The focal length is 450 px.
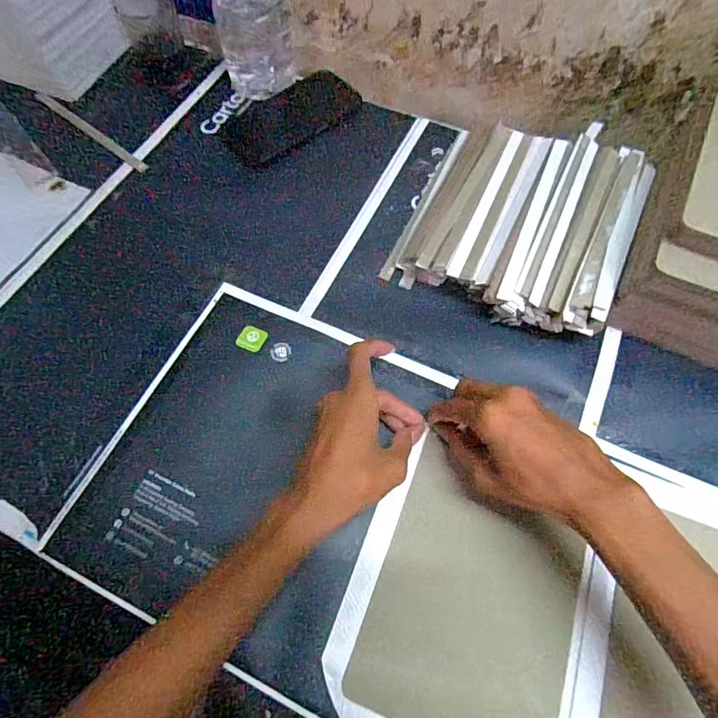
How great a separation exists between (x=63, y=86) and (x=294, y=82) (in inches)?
11.17

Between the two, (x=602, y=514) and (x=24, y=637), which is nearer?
(x=602, y=514)

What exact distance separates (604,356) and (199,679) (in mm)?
433

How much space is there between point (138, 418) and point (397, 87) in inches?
21.44

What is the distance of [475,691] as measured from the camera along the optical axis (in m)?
0.322

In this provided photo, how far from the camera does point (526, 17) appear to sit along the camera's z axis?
1.621 feet

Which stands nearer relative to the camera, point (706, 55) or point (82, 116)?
point (706, 55)

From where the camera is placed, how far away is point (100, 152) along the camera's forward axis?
53.2 centimetres

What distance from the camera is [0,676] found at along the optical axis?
1.314 ft

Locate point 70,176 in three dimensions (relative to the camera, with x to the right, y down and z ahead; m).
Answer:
(-0.336, -0.212, 0.521)

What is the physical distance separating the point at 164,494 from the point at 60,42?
1.746 feet

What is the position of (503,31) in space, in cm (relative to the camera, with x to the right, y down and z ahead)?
(16.6, -37.8, 51.6)

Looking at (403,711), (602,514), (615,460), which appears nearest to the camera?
(602,514)

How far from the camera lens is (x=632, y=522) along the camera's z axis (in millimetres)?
272

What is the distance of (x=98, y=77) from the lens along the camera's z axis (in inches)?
21.99

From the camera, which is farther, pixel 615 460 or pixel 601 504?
pixel 615 460

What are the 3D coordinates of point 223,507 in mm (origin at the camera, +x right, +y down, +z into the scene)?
(-112, 123, 371)

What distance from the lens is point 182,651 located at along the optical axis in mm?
320

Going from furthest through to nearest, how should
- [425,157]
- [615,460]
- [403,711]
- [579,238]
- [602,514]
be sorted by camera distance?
[425,157] > [579,238] > [615,460] > [403,711] > [602,514]

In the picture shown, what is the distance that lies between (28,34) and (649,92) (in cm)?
71.1

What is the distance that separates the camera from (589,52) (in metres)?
0.500

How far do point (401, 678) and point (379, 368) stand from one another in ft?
0.801

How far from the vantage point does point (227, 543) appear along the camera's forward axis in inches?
14.19
